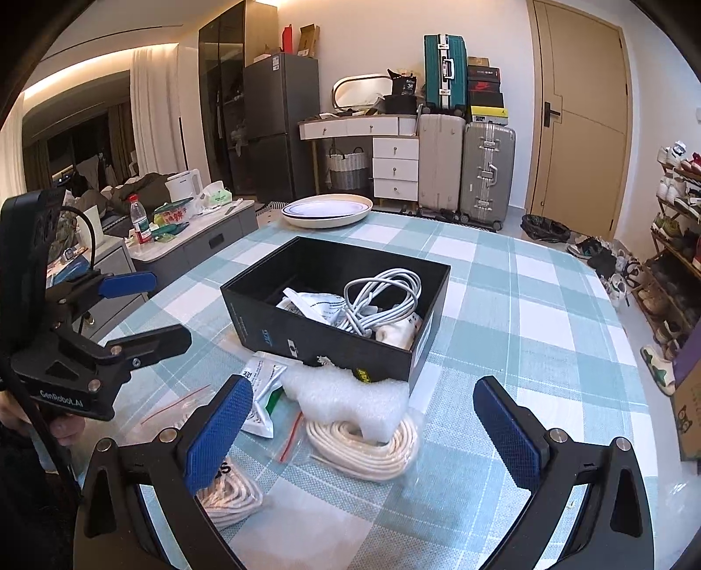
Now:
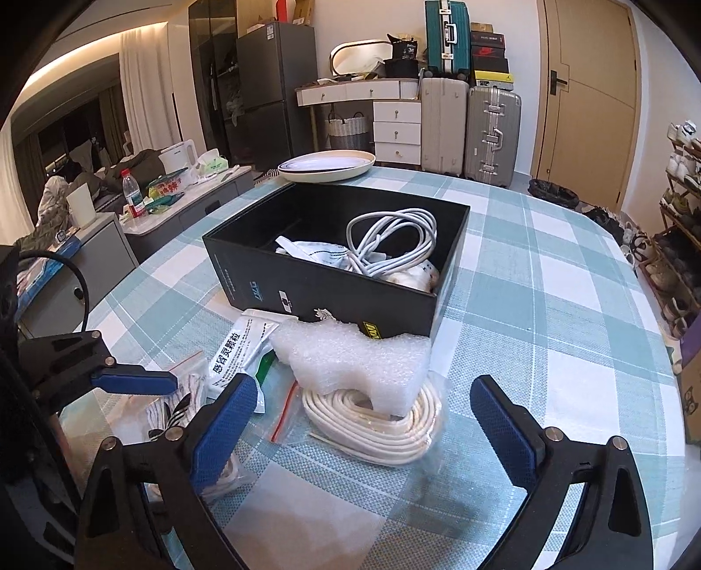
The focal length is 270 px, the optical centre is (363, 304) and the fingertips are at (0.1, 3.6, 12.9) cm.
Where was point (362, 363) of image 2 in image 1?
[354, 401]
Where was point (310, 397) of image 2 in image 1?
[313, 426]
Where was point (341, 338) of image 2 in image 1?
[338, 381]
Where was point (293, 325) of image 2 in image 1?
[299, 368]
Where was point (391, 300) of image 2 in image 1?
[378, 353]
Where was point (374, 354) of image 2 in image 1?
[364, 394]
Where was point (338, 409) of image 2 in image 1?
[335, 436]
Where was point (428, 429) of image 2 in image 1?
[406, 453]
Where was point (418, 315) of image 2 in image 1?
[399, 364]
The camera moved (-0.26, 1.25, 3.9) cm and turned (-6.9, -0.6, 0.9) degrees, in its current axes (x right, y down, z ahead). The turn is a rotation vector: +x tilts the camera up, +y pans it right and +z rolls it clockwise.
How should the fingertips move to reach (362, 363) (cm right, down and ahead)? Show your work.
Match in image 1: (354, 401)
Lens distortion: small
Without the rotation = (354, 401) rotated by (6.9, 0.6, -0.9) degrees = (358, 366)
Disparity in x = 358 - 362 = -4 px, too small to triangulate
Depth ≈ 13.2 cm
Right of the camera = (x - centre x) * depth / focal length = (362 - 363) * 13.2 / 270 = 0.0 cm
Down from the camera = (y - centre y) * depth / focal length = (363 - 304) * 13.2 / 270 = 2.9 cm
From the fingertips = (right, down, depth) - fingertips = (0.0, 2.9, 13.2) - (0.1, 3.6, 12.9) = (-0.1, -0.7, 0.3) cm
Would closing now pinch that exact spot? yes
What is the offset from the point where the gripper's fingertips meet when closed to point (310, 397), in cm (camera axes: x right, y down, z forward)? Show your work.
Match in image 1: (313, 426)
Lens distortion: too large to triangulate
Depth ≈ 14.5 cm
Right of the camera ≈ -3.0 cm
Down from the camera ≈ 5.3 cm
From the fingertips = (right, down, depth) - fingertips = (-3.0, 5.3, 14.5) - (0.1, 3.6, 12.9) = (-3.1, 1.7, 1.6) cm
Would closing now pinch that exact spot? no
